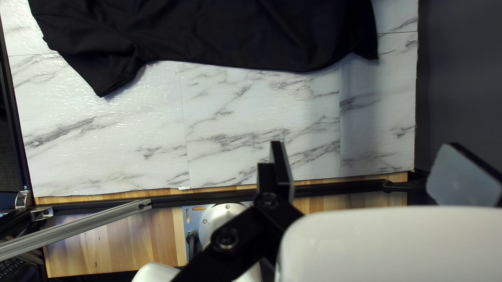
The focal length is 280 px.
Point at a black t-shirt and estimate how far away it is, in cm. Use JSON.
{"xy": [293, 35], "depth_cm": 51.4}
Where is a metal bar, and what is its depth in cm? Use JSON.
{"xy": [39, 239], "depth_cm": 42.4}
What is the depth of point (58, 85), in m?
0.517
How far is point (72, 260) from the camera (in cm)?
57.8
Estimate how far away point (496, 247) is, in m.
0.064
